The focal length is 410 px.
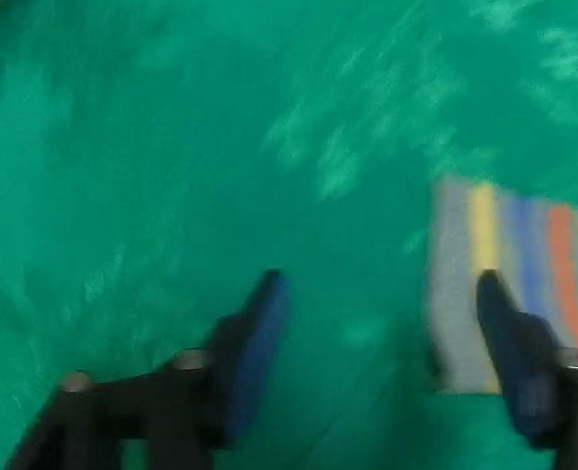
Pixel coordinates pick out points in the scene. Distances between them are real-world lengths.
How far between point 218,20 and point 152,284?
144 millimetres

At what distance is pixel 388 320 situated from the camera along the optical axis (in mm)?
156

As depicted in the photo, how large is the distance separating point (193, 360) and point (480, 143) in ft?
0.582

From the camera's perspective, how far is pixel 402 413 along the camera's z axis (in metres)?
0.143

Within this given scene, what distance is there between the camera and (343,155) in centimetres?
18.1

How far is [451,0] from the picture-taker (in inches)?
9.42

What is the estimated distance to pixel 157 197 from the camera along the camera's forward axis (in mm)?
162

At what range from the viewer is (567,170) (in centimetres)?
19.7

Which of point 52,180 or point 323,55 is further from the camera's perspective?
point 323,55

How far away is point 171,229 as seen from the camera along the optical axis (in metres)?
0.158

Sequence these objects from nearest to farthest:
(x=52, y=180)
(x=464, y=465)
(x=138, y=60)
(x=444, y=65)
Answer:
(x=464, y=465) < (x=52, y=180) < (x=138, y=60) < (x=444, y=65)

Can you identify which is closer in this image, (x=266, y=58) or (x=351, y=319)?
(x=351, y=319)

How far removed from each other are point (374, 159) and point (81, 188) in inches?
5.18

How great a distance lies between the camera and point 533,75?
0.223 meters

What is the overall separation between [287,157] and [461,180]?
0.276 ft

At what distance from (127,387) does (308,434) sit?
77 mm

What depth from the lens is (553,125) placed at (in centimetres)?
20.8

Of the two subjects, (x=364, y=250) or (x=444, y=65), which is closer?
(x=364, y=250)

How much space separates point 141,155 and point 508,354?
15.4 cm

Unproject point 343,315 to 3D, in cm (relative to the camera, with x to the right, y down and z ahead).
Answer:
(2.0, 3.1, 15.5)

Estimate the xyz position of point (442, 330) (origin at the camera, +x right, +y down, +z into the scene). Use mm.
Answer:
(60, 40, 156)

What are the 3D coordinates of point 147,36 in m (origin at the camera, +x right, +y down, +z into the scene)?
(-0.080, -0.100, 0.192)

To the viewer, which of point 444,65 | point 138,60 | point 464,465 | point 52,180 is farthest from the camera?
point 444,65
